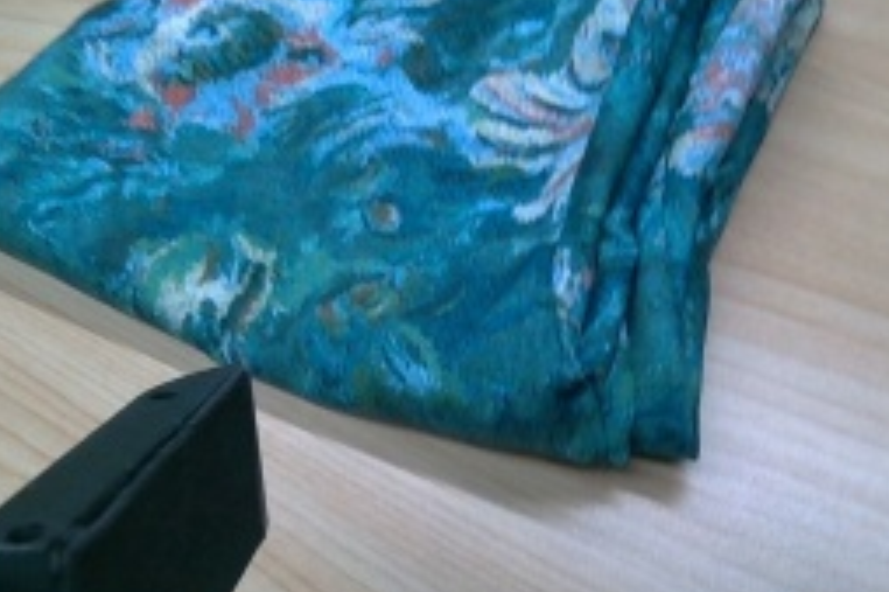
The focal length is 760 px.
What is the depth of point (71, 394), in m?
0.18
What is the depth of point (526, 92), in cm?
21.2
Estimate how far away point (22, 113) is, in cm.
19.7
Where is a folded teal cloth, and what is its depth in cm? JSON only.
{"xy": [418, 162], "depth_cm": 19.8}
